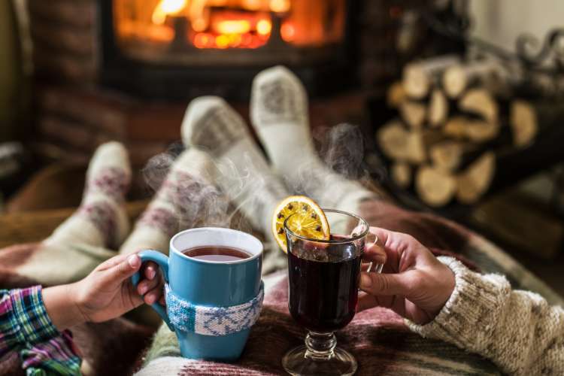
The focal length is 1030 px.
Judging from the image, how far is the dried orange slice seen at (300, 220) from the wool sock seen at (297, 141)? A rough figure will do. About 74 cm apart.
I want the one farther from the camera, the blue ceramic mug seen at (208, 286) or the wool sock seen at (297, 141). It would be the wool sock.
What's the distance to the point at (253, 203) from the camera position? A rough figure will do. 141 cm from the camera.
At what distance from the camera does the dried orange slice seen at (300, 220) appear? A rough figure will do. I'd say 90 cm.
